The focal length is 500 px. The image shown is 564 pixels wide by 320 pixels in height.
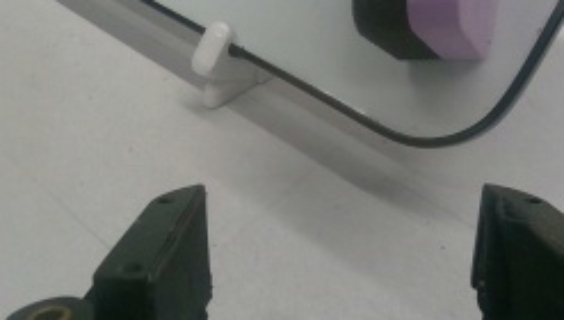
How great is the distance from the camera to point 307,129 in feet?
0.70

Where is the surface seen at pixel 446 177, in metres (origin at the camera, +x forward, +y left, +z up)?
(0.196, -0.066, -0.007)

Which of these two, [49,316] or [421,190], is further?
[421,190]

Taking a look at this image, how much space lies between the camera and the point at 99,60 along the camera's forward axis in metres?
0.25

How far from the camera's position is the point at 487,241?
0.304 ft

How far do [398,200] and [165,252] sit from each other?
12.8 centimetres

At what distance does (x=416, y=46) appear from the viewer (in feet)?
0.46

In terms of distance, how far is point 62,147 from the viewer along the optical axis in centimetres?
20.7

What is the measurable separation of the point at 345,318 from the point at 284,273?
0.03 meters

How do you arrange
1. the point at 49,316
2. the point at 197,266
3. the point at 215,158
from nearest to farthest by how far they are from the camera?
the point at 49,316 < the point at 197,266 < the point at 215,158

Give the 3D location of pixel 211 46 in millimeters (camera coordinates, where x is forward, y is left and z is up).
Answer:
(206, 28, 45)

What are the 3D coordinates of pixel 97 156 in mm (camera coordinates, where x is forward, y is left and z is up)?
(204, 75, 1)

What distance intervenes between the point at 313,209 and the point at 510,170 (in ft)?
0.28

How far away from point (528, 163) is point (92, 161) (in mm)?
178

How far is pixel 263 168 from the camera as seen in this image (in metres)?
0.20

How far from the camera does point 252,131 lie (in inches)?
8.41

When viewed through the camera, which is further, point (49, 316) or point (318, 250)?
point (318, 250)

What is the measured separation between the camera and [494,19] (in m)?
0.16

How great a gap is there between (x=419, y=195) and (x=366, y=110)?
0.04 m

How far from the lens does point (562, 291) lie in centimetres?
7.1

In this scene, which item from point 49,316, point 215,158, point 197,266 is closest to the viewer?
point 49,316

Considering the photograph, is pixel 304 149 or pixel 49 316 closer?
pixel 49 316
